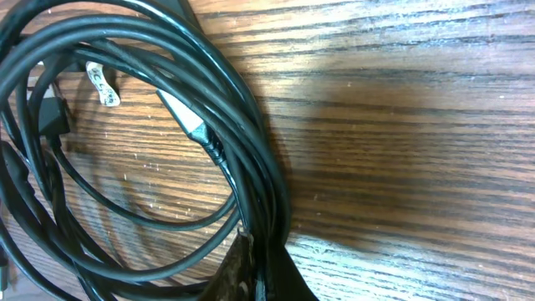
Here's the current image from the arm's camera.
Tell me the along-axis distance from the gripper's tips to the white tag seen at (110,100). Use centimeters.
5.1 cm.
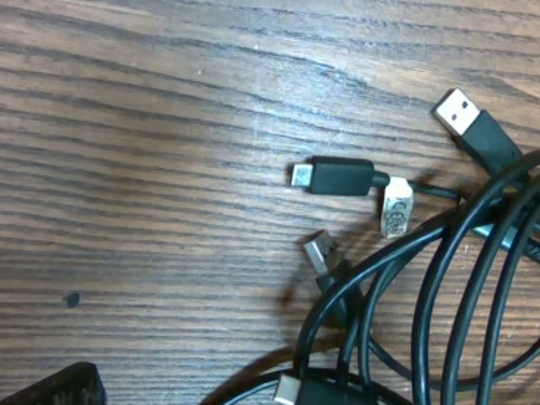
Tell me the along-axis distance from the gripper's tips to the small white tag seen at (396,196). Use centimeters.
8.2 cm.
